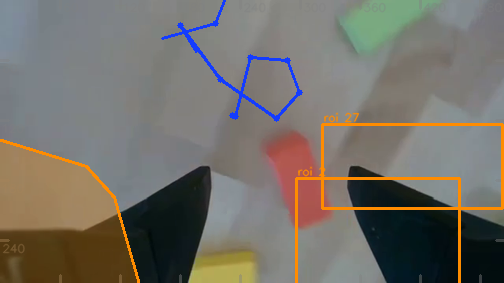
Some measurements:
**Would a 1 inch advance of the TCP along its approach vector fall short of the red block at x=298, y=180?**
yes

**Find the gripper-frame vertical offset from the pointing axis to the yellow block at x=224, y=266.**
down by 4.6 inches

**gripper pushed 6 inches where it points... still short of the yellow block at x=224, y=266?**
no

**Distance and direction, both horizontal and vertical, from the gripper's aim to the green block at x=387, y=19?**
right by 3.2 inches, up by 2.9 inches

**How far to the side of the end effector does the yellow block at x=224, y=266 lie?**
left by 1.3 inches

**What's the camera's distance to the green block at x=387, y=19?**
6.8 inches

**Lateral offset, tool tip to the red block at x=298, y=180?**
right by 0.9 inches

